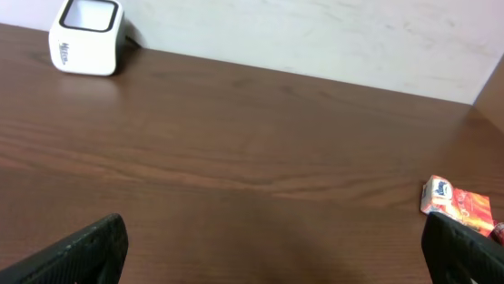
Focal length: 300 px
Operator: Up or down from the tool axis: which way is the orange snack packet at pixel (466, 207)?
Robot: Down.
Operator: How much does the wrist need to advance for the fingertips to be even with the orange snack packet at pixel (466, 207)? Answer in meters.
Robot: 0.207 m.
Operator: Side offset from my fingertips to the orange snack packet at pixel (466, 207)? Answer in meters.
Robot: Right: 0.229 m.
